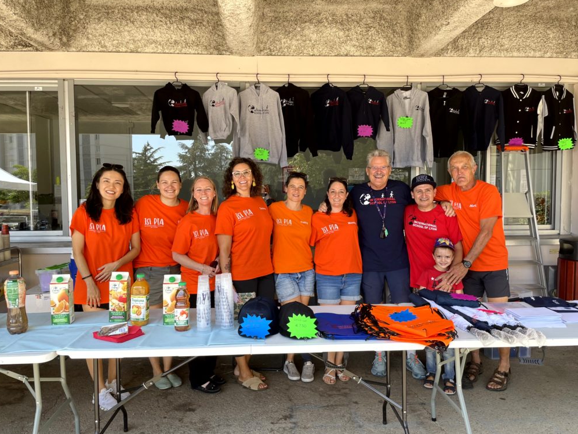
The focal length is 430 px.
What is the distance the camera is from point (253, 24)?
3712 mm

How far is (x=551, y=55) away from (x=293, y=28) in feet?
9.35

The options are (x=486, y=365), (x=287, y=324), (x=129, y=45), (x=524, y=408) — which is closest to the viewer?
(x=287, y=324)

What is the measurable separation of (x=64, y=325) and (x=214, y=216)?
1165mm

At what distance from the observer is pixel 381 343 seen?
6.96 feet

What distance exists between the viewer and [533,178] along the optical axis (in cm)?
515

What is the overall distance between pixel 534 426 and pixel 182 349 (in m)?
2.22

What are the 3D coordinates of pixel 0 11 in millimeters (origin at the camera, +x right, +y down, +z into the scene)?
(-2285, -1627, 3434)

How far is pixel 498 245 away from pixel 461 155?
728 mm

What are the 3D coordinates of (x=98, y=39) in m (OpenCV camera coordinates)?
(-1.92, -1.79, 4.39)

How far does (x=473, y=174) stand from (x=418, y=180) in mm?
495

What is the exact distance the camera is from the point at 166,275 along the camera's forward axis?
2.35 m

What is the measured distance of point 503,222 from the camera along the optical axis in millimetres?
5054

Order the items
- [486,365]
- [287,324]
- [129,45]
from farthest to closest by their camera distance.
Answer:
[129,45], [486,365], [287,324]

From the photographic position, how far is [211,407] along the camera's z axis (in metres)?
2.92

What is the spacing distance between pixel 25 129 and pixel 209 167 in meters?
2.02

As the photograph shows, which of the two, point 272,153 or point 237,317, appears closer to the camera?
point 237,317

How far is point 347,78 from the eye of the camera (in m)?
4.64

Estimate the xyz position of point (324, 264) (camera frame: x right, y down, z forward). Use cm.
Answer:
(27, 35, 320)

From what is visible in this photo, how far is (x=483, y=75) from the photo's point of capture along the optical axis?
470 cm

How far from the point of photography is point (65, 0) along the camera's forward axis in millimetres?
4145

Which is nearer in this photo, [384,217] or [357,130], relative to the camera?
[384,217]

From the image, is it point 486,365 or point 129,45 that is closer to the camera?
point 486,365
